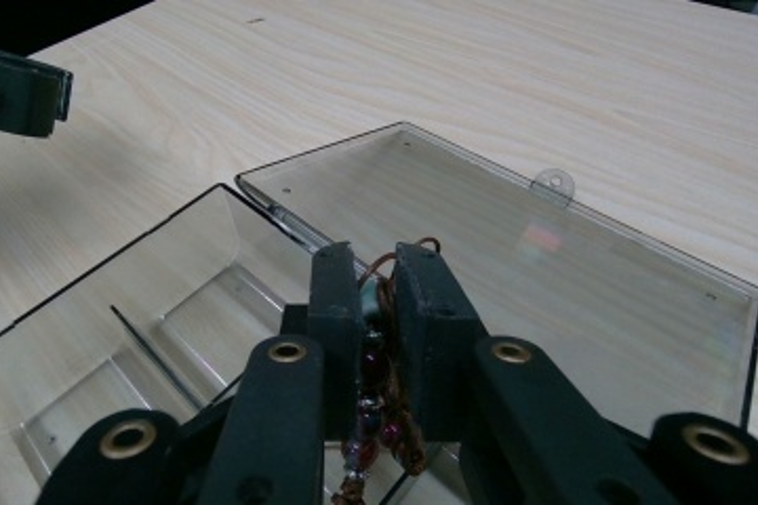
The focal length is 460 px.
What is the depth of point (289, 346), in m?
0.07
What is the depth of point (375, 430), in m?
0.09
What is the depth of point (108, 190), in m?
0.25
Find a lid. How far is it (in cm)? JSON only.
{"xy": [643, 320], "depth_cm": 18.2}
